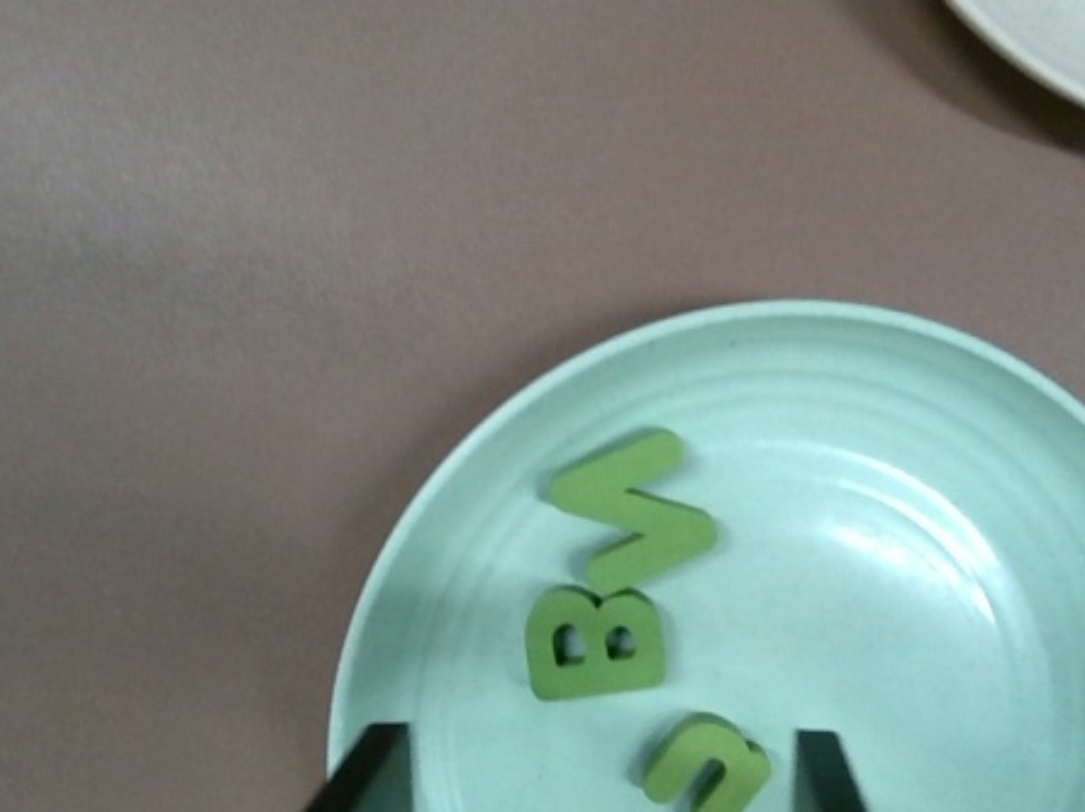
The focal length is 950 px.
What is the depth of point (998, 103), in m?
0.227
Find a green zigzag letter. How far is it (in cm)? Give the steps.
Pixel: (596, 488)
Edges: (606, 452), (661, 572)
Span in the image = √((661 - 606)² + (572 - 452)²) = 132 px
Real span ≈ 3.0 cm
Depth = focal length · real span / span in the image = 950 · 3.0 / 132 = 21.6 cm
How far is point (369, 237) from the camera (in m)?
0.218
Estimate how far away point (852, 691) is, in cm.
22.4
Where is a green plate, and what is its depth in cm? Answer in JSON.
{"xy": [949, 576], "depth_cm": 22.4}
